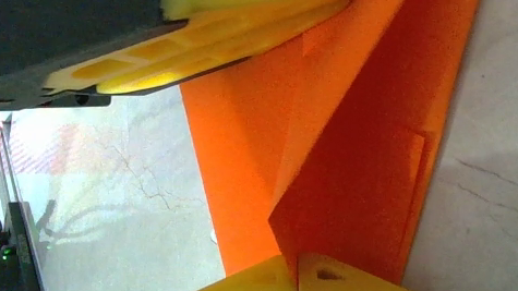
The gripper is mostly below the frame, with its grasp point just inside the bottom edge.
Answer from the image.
**How far apart are the jaw tips and the orange paper sheet at column 318, row 132? Use centimeters. Round it. Use a full sentence.**
The separation between the fingertips and the orange paper sheet at column 318, row 132 measures 3 centimetres.

